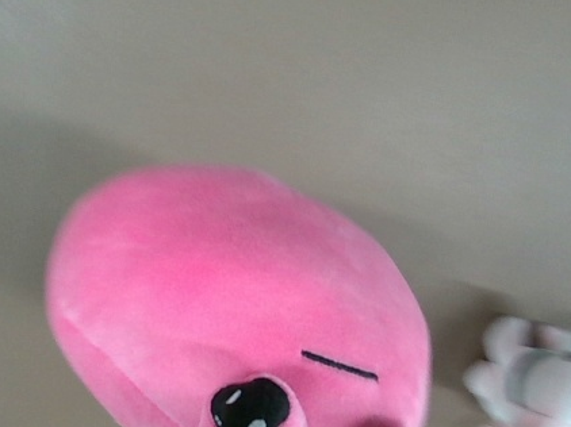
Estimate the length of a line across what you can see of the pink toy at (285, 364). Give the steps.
Physical span ≈ 12.2 cm
Edge pixels: (105, 405), (427, 332)
Apparent span = √((427 - 105)² + (405 - 332)²) = 330 px
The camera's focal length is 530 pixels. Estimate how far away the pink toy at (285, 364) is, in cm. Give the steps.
Depth = focal length × physical span / apparent span = 530 × 12.2 / 330 = 19.6 cm
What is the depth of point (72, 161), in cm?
44.9
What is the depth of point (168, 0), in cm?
42.1
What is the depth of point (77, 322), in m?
0.184
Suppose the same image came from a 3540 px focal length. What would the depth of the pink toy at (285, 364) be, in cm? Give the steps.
Depth = focal length × physical span / apparent span = 3540 × 12.2 / 330 = 130.9 cm
